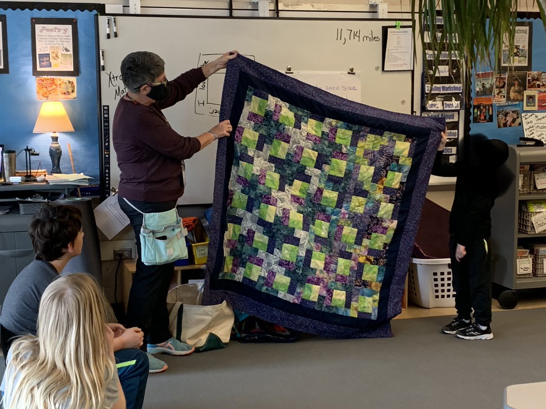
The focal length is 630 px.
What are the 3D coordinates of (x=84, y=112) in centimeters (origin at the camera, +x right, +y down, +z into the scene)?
(-105, -52, 352)

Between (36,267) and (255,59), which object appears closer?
(36,267)

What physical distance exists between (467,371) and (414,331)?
56 centimetres

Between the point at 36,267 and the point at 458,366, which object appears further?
the point at 458,366

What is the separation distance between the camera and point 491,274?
328cm

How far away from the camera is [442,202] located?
4.25m

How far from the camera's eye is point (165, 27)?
3.52 meters

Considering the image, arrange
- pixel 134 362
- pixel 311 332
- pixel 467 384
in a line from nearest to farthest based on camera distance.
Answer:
pixel 134 362, pixel 467 384, pixel 311 332

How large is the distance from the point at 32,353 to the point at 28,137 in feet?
7.16

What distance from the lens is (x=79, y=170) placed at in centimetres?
353

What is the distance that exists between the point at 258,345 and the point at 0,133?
1.81m

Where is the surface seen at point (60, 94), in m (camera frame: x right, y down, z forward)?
(-1.17, -0.61, 3.47)

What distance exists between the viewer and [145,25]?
3496 millimetres

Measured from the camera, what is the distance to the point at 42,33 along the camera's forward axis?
3407 mm

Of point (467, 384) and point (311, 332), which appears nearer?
point (467, 384)

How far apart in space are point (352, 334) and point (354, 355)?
226 mm

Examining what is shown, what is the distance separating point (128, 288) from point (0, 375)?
2.92ft

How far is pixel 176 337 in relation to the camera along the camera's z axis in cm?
312

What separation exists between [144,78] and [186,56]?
32.5 inches

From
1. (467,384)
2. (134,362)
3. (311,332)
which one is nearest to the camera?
(134,362)

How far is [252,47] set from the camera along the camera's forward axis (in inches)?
144

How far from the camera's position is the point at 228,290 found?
3213mm

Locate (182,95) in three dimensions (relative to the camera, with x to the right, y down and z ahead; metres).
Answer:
(-0.45, -0.54, 3.13)
